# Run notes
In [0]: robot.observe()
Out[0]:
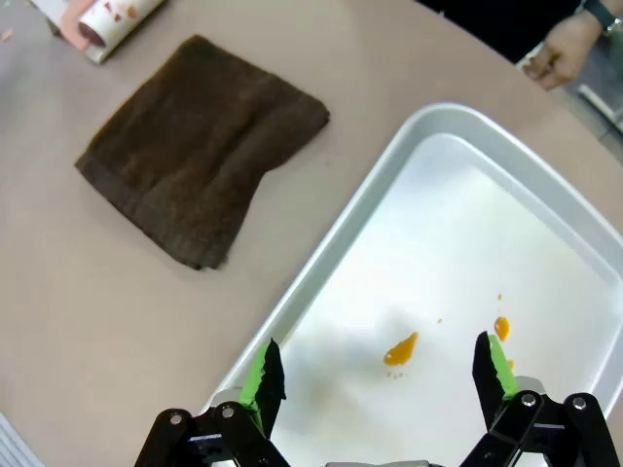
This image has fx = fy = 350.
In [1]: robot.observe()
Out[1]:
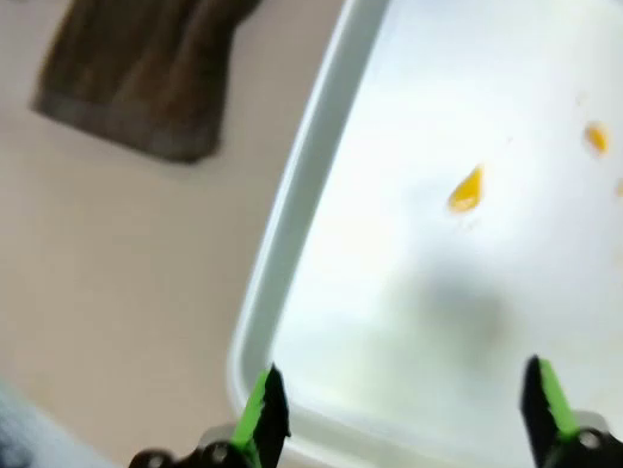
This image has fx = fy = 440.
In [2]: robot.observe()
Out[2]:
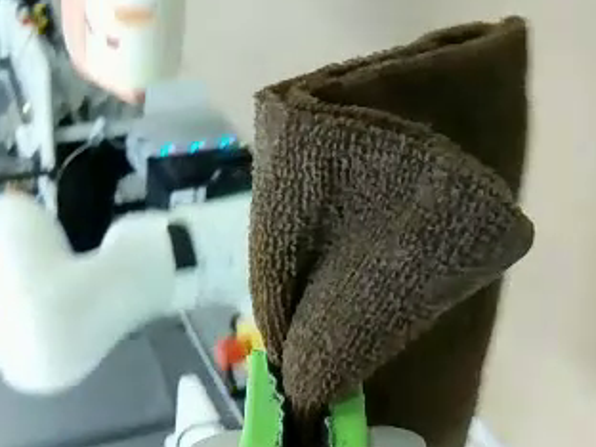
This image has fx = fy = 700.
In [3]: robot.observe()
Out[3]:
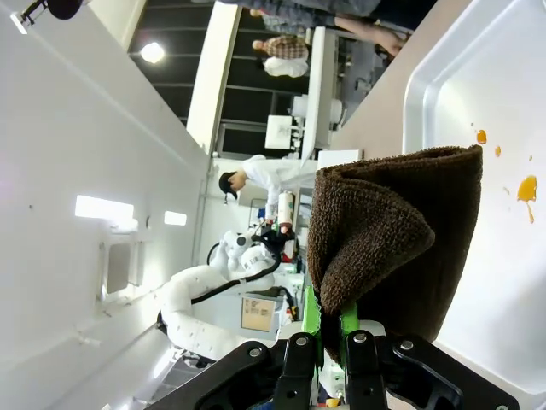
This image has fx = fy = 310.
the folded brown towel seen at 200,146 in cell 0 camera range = 25 cm.
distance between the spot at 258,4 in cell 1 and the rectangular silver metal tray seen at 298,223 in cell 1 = 14 cm.
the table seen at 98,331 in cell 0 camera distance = 24 cm.
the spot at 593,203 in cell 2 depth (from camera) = 30 cm.
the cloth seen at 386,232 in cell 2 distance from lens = 12 cm.
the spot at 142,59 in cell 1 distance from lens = 24 cm.
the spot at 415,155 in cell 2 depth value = 12 cm.
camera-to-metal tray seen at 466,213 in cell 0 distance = 25 cm.
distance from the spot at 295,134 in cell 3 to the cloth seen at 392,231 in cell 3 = 536 cm.
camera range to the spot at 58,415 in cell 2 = 320 cm.
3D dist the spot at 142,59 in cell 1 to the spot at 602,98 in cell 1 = 27 cm.
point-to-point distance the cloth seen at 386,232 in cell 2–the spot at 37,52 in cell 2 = 215 cm.
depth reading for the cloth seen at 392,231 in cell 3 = 11 cm.
